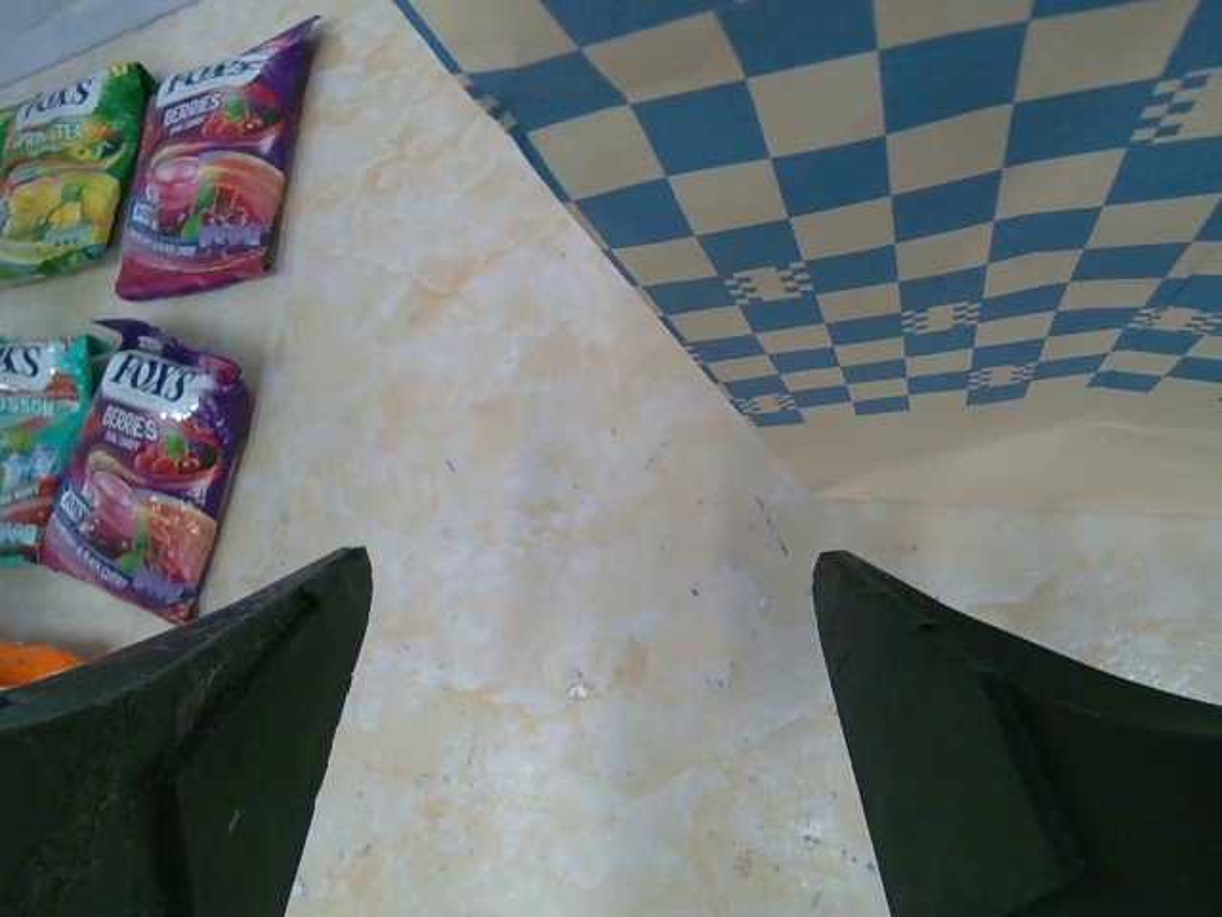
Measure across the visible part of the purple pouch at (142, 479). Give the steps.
Physical size ≈ 14.3 cm
Endpoints: (110, 591), (183, 344)
Apparent size = √((183 − 110)² + (591 − 344)²) = 258 px
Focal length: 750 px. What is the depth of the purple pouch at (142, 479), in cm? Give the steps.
Distance from the camera = focal length × physical size / apparent size = 750 × 14.3 / 258 = 41.6 cm
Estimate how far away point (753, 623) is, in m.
0.278
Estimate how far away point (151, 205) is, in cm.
45.0
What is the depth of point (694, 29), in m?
0.062
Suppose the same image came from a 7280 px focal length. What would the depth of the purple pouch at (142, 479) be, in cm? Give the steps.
Distance from the camera = focal length × physical size / apparent size = 7280 × 14.3 / 258 = 403.5 cm
